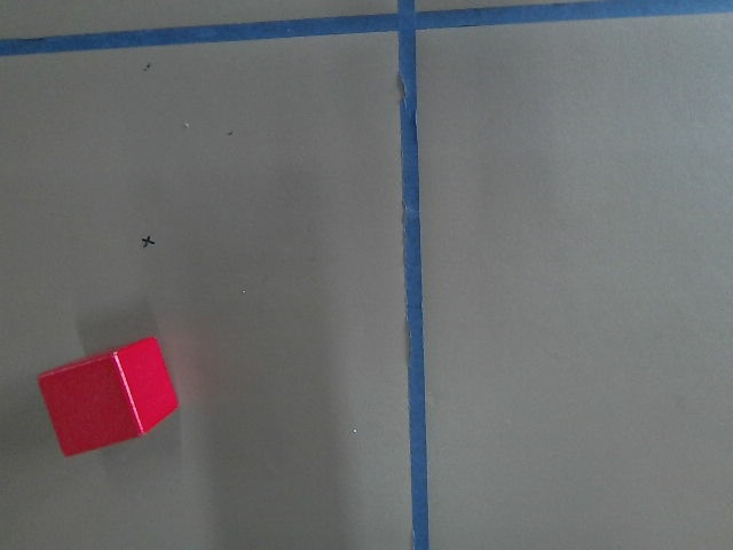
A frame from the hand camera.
Q: Need depth of the spot at 21,36 from the camera. Use cm.
A: ~32.6 cm
Q: The spot at 592,134 — depth? Use cm.
A: ~31.3 cm
Q: Find the real distance, not the image one, between the spot at 572,438 and the spot at 572,274. Use cm.
A: ~10.2 cm
Q: the depth at the spot at 572,438? Use cm.
A: ~32.8 cm
Q: Straight-line distance, the spot at 243,276 to the spot at 592,134? Use cm.
A: ~22.8 cm
Q: Could you estimate how far the spot at 572,274 is from the camera? Use cm.
A: ~32.0 cm
Q: Could you estimate how far the spot at 341,96 is from the camera? Use cm.
A: ~31.9 cm
Q: So how far away from us is the spot at 510,47 in this picture? Use cm.
A: ~31.1 cm
